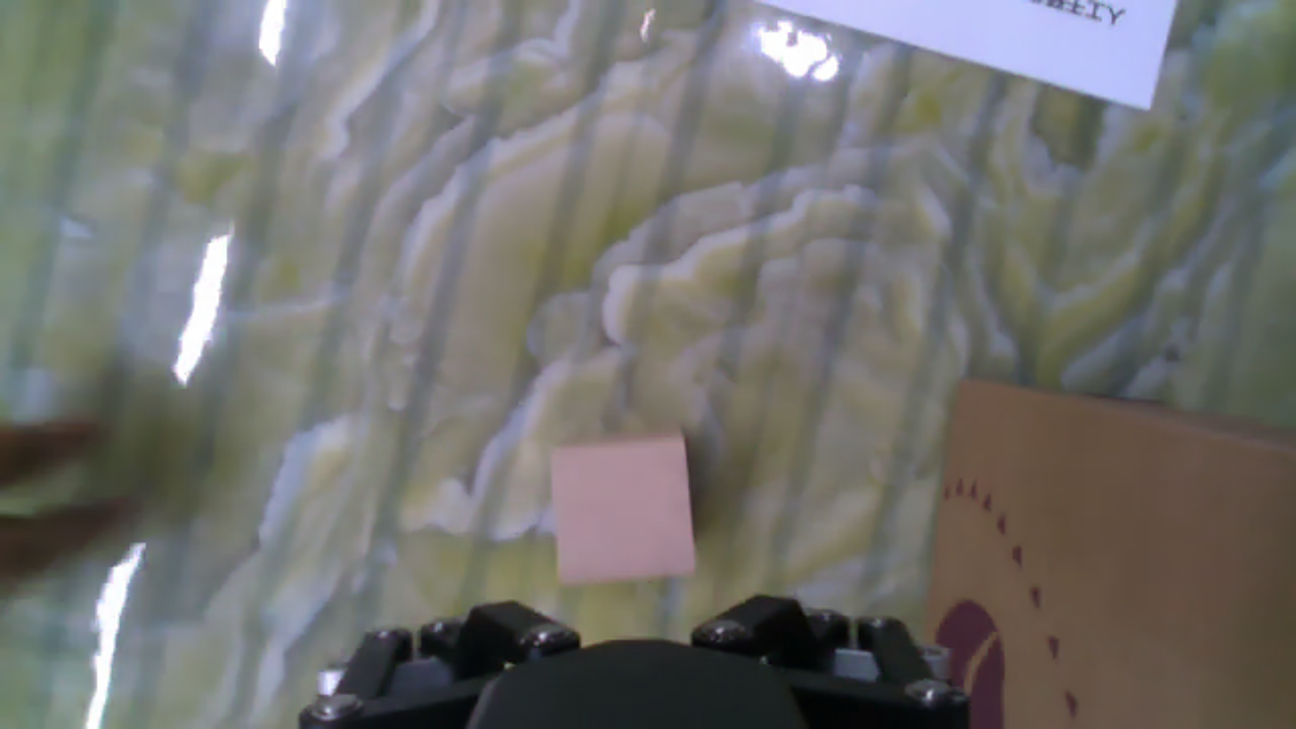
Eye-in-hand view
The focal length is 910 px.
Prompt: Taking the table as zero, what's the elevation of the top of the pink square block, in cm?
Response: 5.7 cm

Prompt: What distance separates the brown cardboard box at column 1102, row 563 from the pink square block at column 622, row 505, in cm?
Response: 14.9 cm

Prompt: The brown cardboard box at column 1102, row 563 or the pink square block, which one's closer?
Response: The brown cardboard box

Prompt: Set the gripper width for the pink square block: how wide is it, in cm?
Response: 4.6 cm

